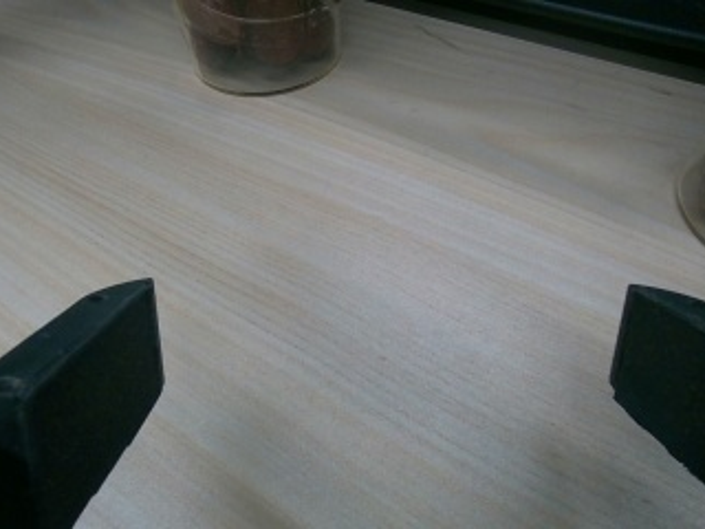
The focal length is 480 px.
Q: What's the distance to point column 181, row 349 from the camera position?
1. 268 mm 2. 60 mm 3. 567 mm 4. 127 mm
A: 4
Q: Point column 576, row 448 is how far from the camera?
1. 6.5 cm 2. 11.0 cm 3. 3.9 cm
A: 2
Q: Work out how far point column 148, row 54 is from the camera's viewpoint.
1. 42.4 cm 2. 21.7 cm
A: 2
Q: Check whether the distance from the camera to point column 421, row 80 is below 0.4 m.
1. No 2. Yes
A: 2
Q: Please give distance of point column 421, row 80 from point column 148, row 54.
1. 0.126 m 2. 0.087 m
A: 1
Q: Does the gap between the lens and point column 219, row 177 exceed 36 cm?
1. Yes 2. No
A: 2
